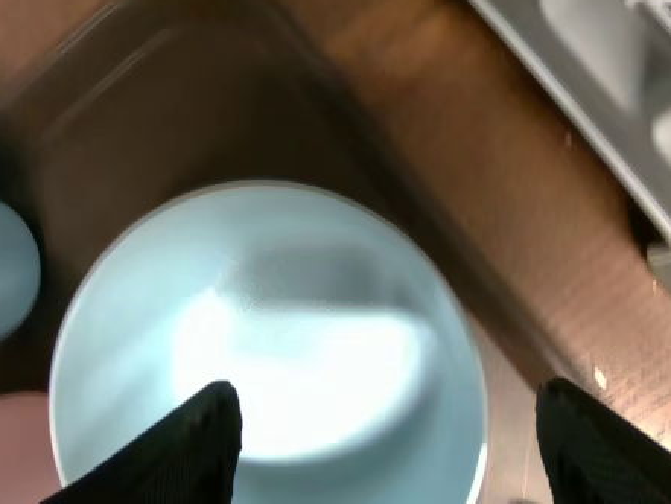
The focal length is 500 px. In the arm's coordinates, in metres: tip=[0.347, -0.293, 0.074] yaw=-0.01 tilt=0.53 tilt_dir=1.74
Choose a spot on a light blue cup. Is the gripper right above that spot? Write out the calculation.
Light blue cup: at (260, 290)
Spot straight below the gripper: (408, 343)
Offset right in the picture ≈ -0.052 m
Offset up in the picture ≈ 0.017 m
Picture right, in the arm's axes = (cos(yaw), sin(yaw)) = (cos(-0.01), sin(-0.01)) = (1.000, -0.010)
Picture up, in the arm's axes = (-sin(yaw), cos(yaw)) = (0.010, 1.000)
Move = offset right * picture right + offset up * picture up = -0.052 * (1.000, -0.010) + 0.017 * (0.010, 1.000) = (-0.052, 0.018) m
New position = tip + move = (0.347, -0.293) + (-0.052, 0.018) = (0.295, -0.275) m
Length of the move = sqrt((-0.052)^2 + 0.018^2) = 0.055 m
Lined up (within 0.02 m)? 0.055 >= 0.02, so no
